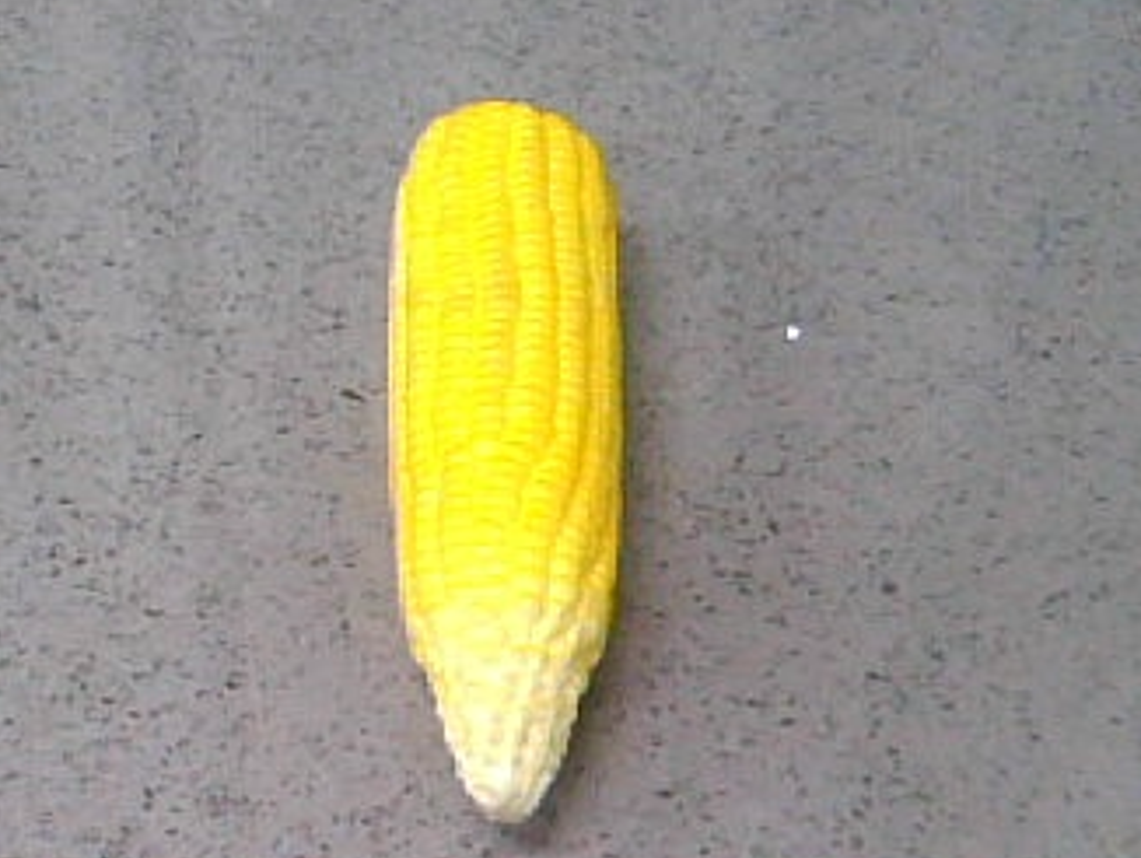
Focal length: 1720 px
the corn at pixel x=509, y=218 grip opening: 0.045 m
